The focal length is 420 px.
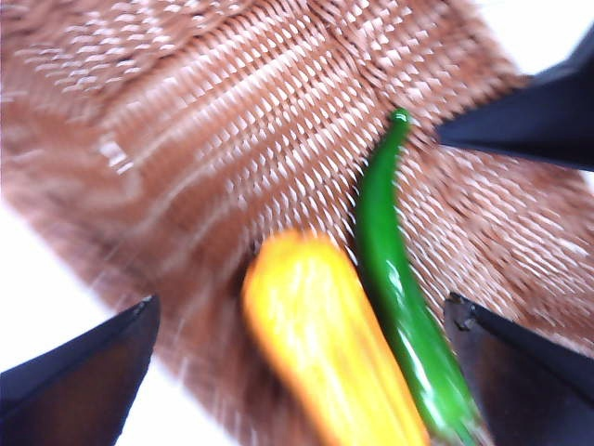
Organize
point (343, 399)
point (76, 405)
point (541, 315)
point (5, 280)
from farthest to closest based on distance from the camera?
point (541, 315) → point (5, 280) → point (343, 399) → point (76, 405)

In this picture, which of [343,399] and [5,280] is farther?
[5,280]

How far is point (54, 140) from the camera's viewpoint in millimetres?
195

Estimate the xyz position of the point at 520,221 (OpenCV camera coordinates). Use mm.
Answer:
(122, -1, 240)

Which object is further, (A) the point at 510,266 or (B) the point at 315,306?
(A) the point at 510,266

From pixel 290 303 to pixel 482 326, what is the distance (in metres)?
0.106

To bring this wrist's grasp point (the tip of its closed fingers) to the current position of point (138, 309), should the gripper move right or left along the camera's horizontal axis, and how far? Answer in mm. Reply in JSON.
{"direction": "left", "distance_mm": 41}

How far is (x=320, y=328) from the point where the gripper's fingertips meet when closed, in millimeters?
61

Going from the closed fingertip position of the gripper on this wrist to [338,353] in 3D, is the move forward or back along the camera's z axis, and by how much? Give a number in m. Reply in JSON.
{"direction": "forward", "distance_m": 0.055}

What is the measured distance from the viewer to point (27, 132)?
0.187 m

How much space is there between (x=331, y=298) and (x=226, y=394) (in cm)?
6.1

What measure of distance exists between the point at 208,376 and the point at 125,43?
0.502ft

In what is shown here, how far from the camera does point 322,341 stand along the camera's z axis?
0.188 metres

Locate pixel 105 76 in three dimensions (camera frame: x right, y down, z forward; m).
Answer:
(-0.093, -0.069, 0.197)

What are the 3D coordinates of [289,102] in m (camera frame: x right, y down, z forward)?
(-0.008, -0.064, 0.224)

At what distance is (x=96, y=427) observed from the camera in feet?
0.271

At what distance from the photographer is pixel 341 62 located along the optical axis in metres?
0.230

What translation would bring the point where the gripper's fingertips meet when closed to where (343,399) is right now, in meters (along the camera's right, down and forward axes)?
(0.017, 0.049, 0.050)

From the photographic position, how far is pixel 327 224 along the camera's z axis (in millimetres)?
220

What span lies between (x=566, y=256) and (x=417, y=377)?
112mm

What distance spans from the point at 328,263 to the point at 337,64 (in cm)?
11.0

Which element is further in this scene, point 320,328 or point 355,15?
point 355,15

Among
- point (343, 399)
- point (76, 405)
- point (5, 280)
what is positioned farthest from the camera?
point (5, 280)

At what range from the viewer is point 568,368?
79 mm

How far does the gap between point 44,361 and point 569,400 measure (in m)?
0.092

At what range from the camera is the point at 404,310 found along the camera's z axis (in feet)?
0.687

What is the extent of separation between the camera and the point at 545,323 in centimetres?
24.0
